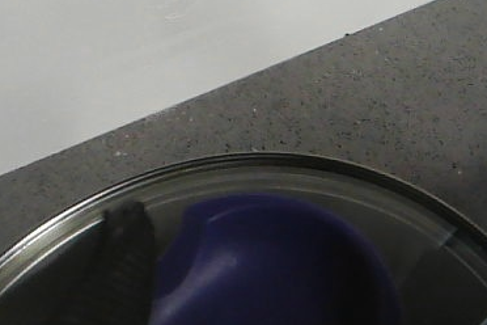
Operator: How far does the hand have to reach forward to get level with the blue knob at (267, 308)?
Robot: 3.5 cm.
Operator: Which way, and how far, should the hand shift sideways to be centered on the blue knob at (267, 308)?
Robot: Left: 1.6 cm.
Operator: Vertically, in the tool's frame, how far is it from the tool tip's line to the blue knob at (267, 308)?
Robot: Down: 4.1 cm.
